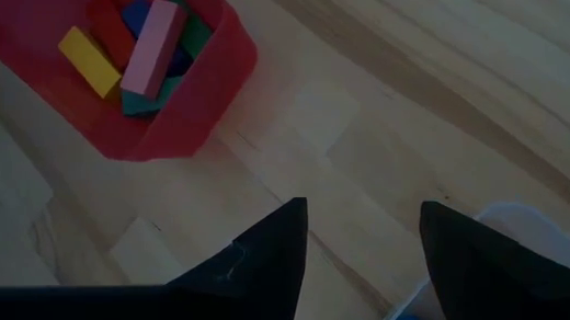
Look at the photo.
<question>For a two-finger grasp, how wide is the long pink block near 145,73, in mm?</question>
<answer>27mm</answer>
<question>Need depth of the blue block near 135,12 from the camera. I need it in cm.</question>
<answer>29.5cm</answer>
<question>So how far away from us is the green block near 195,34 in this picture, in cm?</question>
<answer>28.0cm</answer>
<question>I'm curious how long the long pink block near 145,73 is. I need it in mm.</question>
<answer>73mm</answer>
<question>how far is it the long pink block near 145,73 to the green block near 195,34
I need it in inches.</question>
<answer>1.9in</answer>
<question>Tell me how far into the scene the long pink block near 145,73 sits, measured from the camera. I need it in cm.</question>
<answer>26.7cm</answer>
